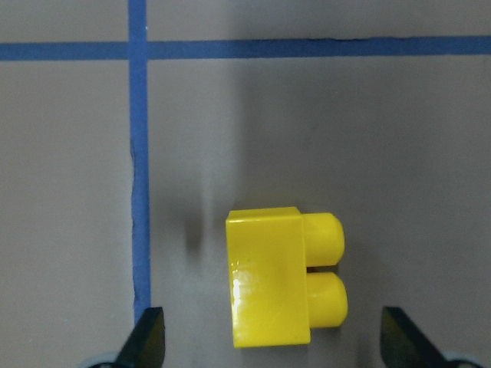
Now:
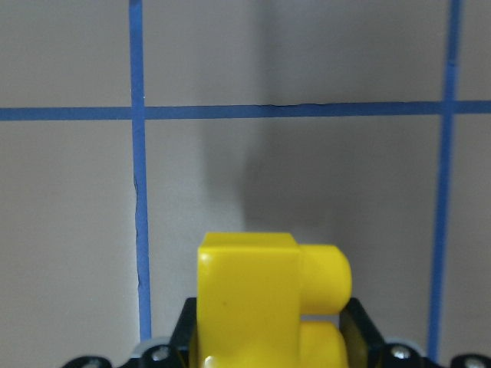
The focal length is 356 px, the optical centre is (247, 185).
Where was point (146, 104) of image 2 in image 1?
[149, 38]
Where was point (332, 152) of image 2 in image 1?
[413, 109]
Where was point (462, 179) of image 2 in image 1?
out of view
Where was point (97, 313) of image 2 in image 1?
[79, 332]
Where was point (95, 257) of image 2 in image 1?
[76, 254]
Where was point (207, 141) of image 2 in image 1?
[235, 91]
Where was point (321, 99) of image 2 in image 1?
[400, 31]
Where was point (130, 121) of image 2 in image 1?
[127, 62]
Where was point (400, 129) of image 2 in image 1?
out of view
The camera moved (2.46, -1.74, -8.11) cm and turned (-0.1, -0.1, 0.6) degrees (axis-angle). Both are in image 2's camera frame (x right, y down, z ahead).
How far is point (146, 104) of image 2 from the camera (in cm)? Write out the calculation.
Same point in image 1: (149, 38)
Lens distortion: small
Without the rotation = (149, 38) rotated by (0.1, 0.1, -0.6) degrees = (148, 38)
Parallax in y = 38 - 104 = -66 px
Pixels from centre = 38 - 185 = -147 px
Depth = (focal length * move down - pixels from centre * move ahead) / parallax = (356 * (-1.74) - (-147) * (-8.11)) / (-66) = (-619.44 - 1192.17) / (-66) = -1811.61 / (-66) = 27.4 cm
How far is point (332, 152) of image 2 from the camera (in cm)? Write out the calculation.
Same point in image 1: (413, 109)
Lens distortion: small
Without the rotation = (413, 109) rotated by (0.1, 0.1, -0.6) degrees = (413, 107)
Parallax in x = 413 - 332 = 81 px
Pixels from centre = 413 - 247 = 166 px
Depth = (focal length * move right - pixels from centre * move ahead) / parallax = (356 * 2.46 - 166 * (-8.11)) / 81 = (875.76 - (-1346.26)) / 81 = 2222.02 / 81 = 27.4 cm
